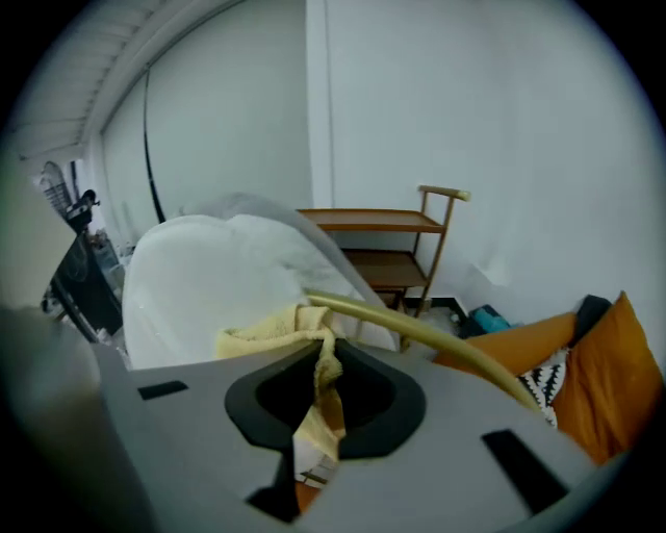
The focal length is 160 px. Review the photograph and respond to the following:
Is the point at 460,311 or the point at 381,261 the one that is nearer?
the point at 381,261

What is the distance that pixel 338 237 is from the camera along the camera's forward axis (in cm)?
87.7

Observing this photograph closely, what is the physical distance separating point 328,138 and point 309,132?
10.0cm

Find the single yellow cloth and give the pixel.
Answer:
(265, 333)

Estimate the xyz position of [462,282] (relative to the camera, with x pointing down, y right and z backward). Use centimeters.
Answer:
(13.9, 90.1, -92.1)

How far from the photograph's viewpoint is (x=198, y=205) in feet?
3.356

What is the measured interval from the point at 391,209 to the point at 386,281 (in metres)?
0.360

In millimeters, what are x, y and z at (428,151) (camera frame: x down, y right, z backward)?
(-538, 450, -593)

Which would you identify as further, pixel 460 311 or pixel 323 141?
pixel 460 311

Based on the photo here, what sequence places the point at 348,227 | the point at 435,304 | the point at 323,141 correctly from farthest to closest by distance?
the point at 435,304, the point at 323,141, the point at 348,227

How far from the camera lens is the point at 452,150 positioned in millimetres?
565

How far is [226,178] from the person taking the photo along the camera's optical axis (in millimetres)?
908

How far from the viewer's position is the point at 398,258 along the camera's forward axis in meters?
0.771

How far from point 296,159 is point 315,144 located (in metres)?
0.252

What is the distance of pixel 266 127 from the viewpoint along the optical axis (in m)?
0.733

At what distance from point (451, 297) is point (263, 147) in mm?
1662

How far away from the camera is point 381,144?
611 millimetres

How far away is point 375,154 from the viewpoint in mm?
639
